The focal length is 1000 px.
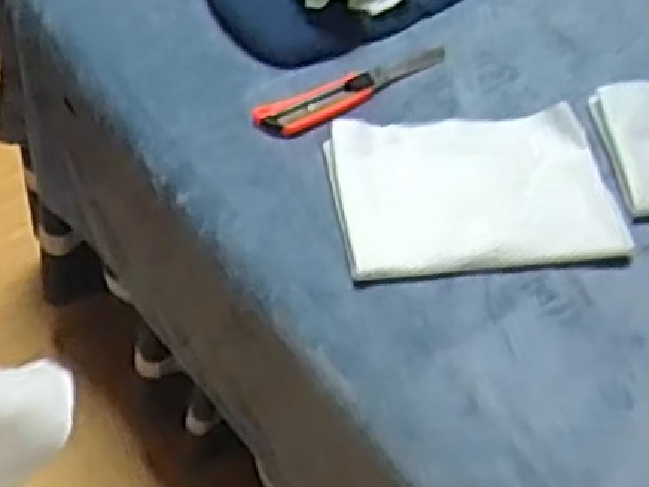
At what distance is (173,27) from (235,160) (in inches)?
6.18

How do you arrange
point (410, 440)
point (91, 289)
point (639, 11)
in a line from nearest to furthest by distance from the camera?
1. point (410, 440)
2. point (639, 11)
3. point (91, 289)

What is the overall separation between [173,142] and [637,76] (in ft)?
1.434

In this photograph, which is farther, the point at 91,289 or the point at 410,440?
the point at 91,289

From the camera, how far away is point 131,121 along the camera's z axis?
0.914 metres

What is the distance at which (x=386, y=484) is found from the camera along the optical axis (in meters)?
0.809

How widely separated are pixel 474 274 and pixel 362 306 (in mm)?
96

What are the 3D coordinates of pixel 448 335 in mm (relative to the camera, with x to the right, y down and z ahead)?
(99, 74, 838)

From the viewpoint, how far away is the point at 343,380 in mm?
820

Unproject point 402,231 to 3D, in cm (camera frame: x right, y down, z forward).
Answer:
(6.4, -1.1, 86.0)

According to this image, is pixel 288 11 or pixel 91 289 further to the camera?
pixel 91 289

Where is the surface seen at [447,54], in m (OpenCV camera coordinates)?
(0.118, -0.186, 0.992)

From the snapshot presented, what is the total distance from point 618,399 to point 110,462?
78.7 cm

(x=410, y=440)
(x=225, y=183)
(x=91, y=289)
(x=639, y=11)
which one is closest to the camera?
(x=410, y=440)

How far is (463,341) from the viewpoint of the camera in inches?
32.92

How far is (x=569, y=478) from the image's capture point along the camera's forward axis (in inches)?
31.21

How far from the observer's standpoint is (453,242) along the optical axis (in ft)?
2.813

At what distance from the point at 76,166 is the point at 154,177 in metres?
0.184

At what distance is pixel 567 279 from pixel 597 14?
0.293 metres

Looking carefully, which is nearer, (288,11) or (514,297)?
(514,297)

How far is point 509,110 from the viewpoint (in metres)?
0.945

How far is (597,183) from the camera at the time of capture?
89.7cm

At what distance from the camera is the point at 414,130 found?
900 mm
